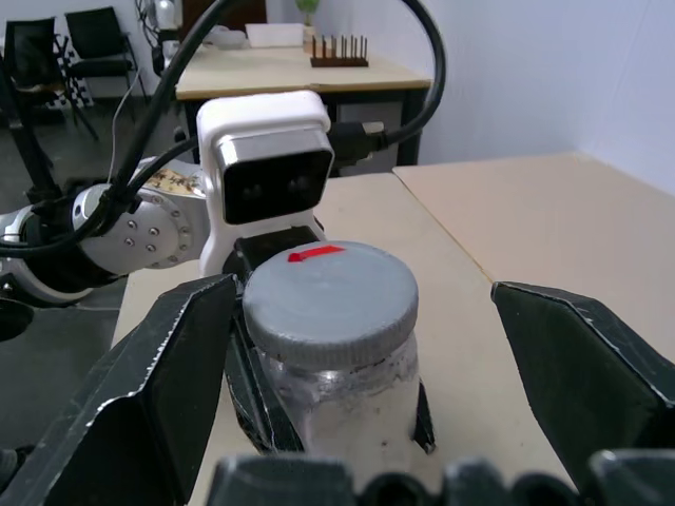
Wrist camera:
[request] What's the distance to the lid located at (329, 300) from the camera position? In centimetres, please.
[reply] 10.3 centimetres.
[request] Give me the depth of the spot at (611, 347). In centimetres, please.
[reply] That's 6.5 centimetres.
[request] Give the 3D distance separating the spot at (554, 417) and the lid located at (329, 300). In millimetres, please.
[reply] They're about 53 millimetres apart.
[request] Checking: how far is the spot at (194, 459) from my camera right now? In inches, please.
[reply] Looks like 2.8 inches.
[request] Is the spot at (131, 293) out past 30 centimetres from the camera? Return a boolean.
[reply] True
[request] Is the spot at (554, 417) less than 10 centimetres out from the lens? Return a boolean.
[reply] True
